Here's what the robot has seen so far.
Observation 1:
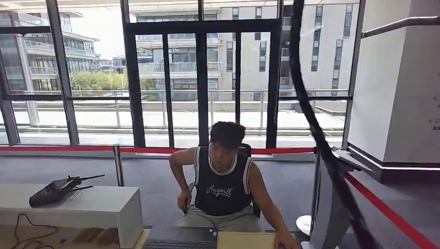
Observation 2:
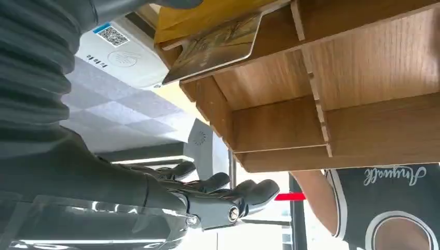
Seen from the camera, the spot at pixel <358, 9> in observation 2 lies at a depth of 13.1 cm.
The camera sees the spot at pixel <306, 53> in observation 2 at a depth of 14.8 cm.
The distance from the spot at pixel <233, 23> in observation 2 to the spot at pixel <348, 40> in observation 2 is 10.0 cm.
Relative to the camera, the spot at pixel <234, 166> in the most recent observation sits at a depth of 166.7 cm.
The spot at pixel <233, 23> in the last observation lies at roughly 14.2 cm from the camera.
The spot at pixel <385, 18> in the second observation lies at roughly 12.0 cm from the camera.
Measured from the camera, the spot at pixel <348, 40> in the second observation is 17.8 cm away.
